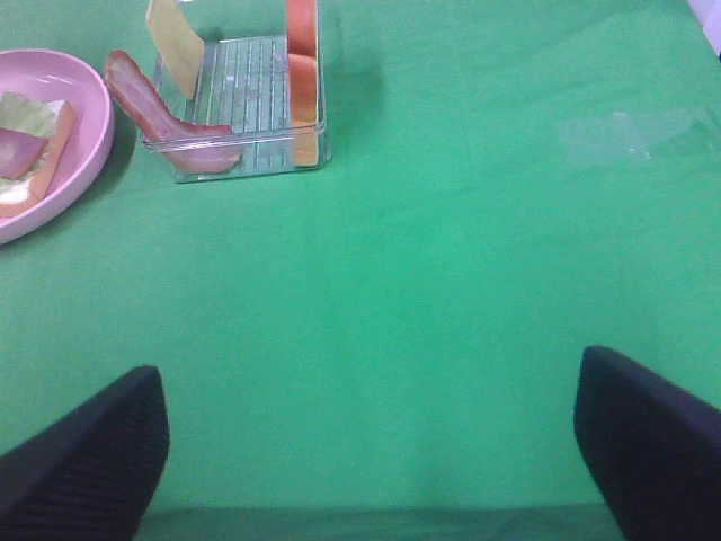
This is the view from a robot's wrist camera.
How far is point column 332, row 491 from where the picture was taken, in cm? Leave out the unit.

30.4

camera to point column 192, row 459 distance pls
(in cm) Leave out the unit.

31.9

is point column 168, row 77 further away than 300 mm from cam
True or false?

true

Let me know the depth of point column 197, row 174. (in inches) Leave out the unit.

17.0

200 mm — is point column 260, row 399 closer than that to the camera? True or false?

false

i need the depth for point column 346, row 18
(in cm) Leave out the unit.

53.1

